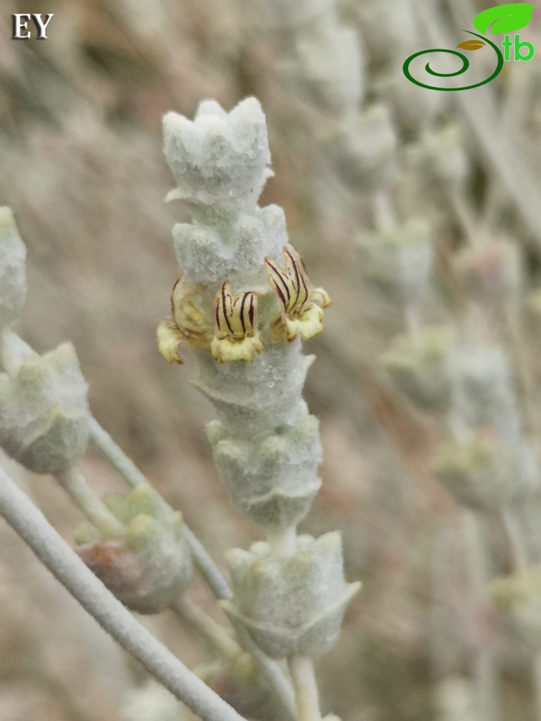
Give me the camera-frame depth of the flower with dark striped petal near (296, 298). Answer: 4.1 in
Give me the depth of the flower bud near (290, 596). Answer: 4.4 in
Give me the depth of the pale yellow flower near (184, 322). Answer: 4.2 in
